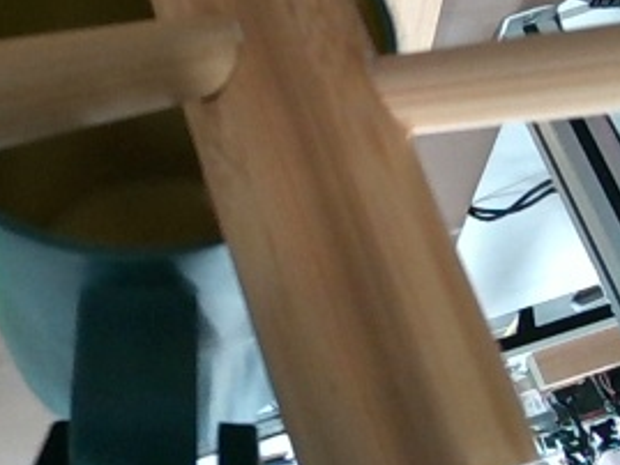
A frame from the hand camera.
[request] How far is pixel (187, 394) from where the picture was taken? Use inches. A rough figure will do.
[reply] 5 inches
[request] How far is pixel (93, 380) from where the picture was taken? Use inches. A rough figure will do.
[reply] 5 inches
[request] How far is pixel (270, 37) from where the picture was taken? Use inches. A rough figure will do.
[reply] 4 inches
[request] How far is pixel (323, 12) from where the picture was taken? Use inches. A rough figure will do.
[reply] 4 inches
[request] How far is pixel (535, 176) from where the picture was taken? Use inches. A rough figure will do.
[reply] 40 inches
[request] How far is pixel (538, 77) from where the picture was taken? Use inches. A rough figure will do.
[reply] 4 inches
